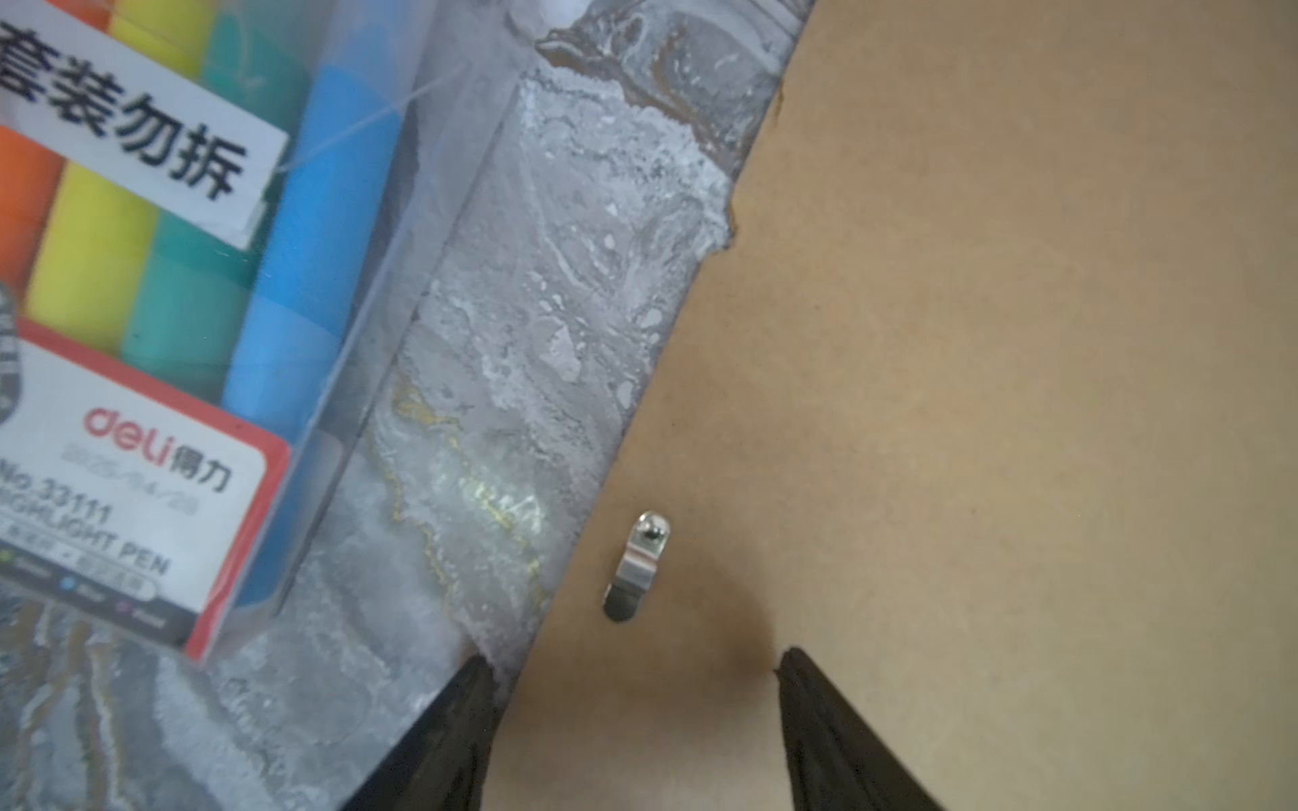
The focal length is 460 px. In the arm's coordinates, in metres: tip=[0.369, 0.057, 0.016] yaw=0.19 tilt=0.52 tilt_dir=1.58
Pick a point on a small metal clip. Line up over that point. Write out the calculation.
Small metal clip: at (651, 530)
Where the gripper would land: (629, 661)
Gap right in the image ≈ 0.005 m
Gap up in the image ≈ 0.027 m
Image right, in the arm's axes = (cos(yaw), sin(yaw)) = (cos(0.19), sin(0.19)) = (0.982, 0.189)
Image up, in the arm's axes = (-sin(yaw), cos(yaw)) = (-0.189, 0.982)
Move = gap right × image right + gap up × image up = 0.005 × (0.982, 0.189) + 0.027 × (-0.189, 0.982) = (0.000, 0.027) m
Goal = tip + move = (0.369, 0.057) + (0.000, 0.027) = (0.369, 0.084) m
Distance to move = √(0.000² + 0.027²) = 0.027 m
Lined up before the move (within 0.02 m)? 0.027 ≥ 0.02, so no
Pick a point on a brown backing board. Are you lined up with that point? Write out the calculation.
Brown backing board: at (962, 446)
Where the gripper would land: (629, 661)
Gap right in the image ≈ 0.081 m
Gap up in the image ≈ 0.044 m
Image right, in the arm's axes = (cos(yaw), sin(yaw)) = (cos(0.19), sin(0.19)) = (0.982, 0.189)
Image up, in the arm's axes = (-sin(yaw), cos(yaw)) = (-0.189, 0.982)
Move = gap right × image right + gap up × image up = 0.081 × (0.982, 0.189) + 0.044 × (-0.189, 0.982) = (0.071, 0.059) m
Goal = tip + move = (0.369, 0.057) + (0.071, 0.059) = (0.440, 0.116) m
Distance to move = √(0.071² + 0.059²) = 0.092 m
Lined up (within 0.02 m)? 0.092 ≥ 0.02, so no
